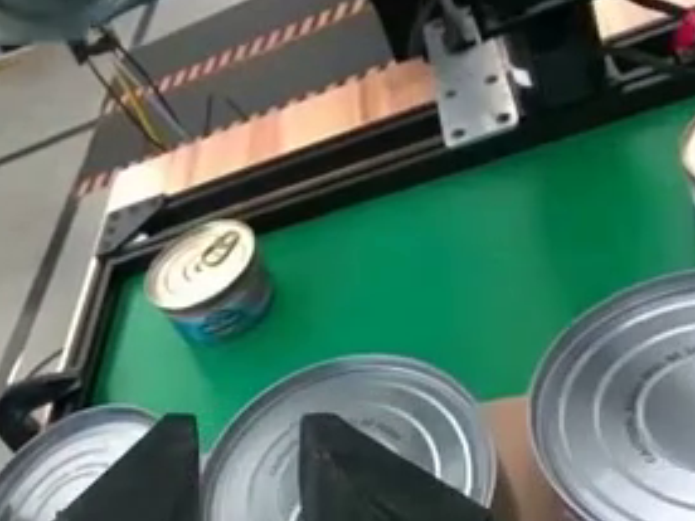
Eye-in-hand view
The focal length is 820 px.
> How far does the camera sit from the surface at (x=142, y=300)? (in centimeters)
roughly 62.1 centimeters
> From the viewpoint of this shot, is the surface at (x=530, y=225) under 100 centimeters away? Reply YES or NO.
YES
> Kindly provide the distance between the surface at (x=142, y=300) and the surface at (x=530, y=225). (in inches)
roughly 11.3 inches
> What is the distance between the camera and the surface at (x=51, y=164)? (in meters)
roughly 2.892 meters
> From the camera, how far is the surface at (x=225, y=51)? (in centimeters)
roughly 286.4 centimeters
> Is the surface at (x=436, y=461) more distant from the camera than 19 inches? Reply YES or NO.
NO
